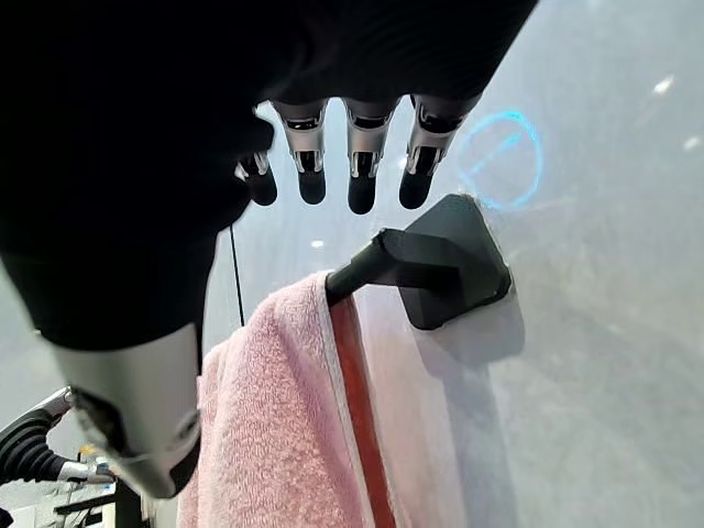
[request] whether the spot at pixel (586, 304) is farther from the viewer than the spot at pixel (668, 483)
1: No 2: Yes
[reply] 2
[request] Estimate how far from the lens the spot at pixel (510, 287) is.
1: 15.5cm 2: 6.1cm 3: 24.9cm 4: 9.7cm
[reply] 3
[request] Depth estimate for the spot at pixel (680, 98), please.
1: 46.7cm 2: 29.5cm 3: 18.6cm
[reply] 3
